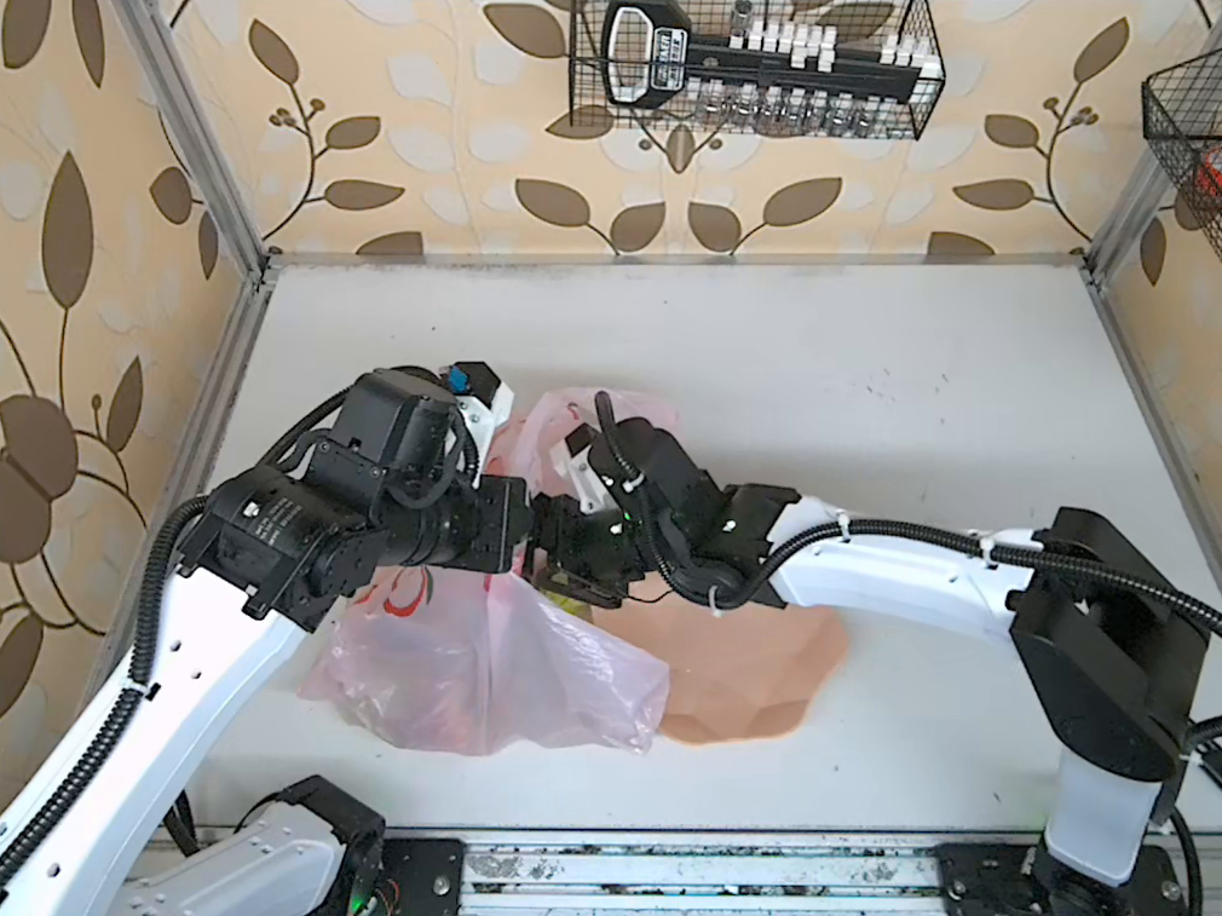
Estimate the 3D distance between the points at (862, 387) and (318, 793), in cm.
73.2
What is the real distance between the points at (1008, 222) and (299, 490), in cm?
103.5
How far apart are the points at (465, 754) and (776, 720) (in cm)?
28.5
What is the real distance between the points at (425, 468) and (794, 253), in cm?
80.9
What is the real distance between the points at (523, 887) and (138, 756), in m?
0.472
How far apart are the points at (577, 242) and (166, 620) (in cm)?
86.0
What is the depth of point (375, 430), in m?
0.518
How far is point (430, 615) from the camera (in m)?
0.733
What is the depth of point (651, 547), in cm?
66.1
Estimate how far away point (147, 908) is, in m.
0.496
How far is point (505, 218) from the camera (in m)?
1.207
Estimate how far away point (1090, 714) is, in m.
0.472
